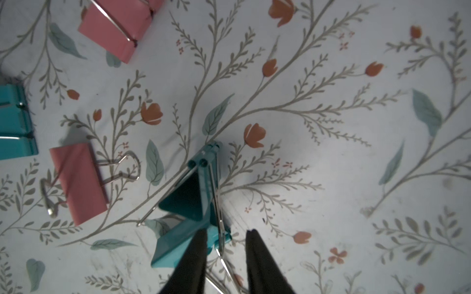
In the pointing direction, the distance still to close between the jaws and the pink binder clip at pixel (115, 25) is 56 millimetres.
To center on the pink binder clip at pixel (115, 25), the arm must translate left.
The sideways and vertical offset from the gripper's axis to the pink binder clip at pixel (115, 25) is 70 millimetres left and 103 millimetres up.
